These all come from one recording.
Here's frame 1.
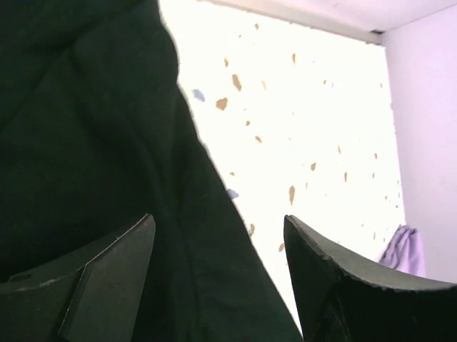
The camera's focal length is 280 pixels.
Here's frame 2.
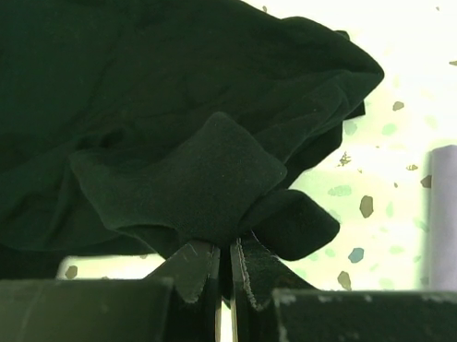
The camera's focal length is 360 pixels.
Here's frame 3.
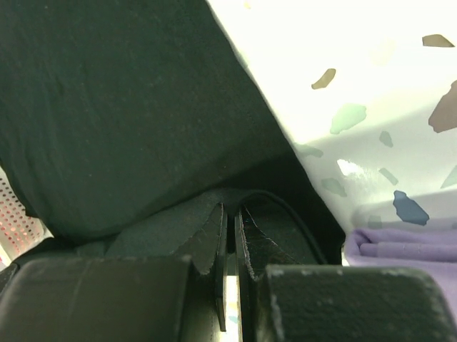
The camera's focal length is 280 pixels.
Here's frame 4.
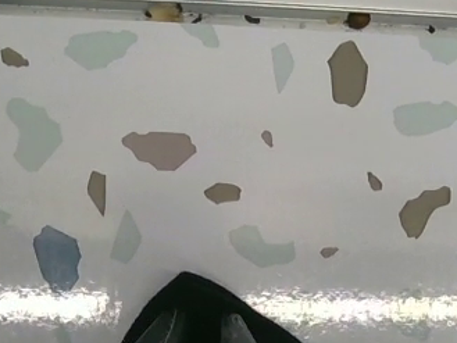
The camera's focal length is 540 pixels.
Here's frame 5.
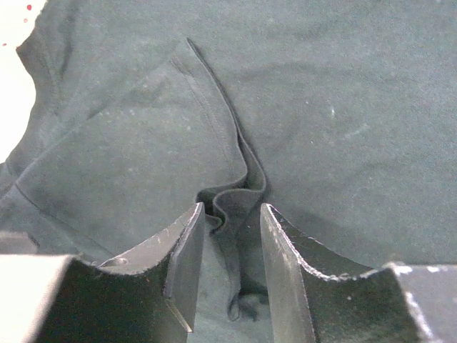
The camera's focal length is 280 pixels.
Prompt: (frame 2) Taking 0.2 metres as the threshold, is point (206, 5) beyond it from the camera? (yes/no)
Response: Yes.

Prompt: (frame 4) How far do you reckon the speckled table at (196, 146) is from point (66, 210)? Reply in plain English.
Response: Somewhere around 0.042 metres.

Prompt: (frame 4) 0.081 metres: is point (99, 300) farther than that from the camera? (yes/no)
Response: Yes.

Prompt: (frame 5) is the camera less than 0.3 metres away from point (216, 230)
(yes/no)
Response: Yes.

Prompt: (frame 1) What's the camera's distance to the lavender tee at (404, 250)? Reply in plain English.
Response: Looks like 0.514 metres.

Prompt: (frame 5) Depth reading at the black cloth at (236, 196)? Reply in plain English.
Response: 0.182 metres.

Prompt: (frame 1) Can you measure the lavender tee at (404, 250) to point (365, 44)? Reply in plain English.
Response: My estimate is 0.384 metres.

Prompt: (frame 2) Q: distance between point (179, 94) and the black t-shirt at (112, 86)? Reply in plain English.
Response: It's about 0.073 metres.

